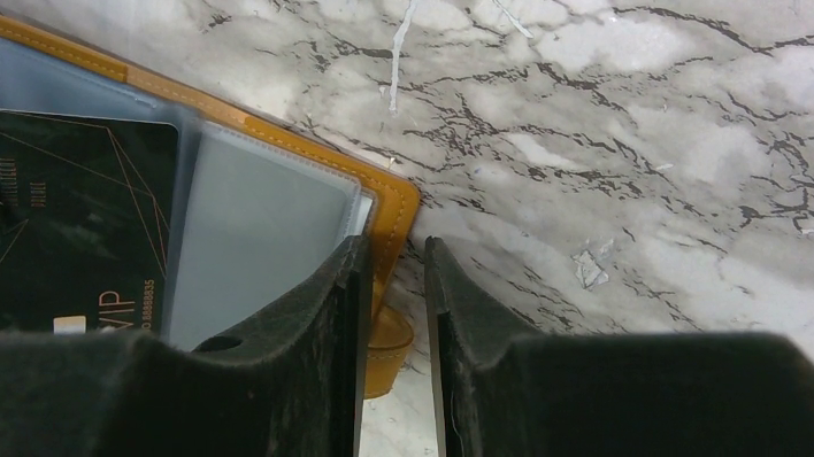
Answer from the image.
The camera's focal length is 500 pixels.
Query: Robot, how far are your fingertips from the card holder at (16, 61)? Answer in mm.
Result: 137 mm
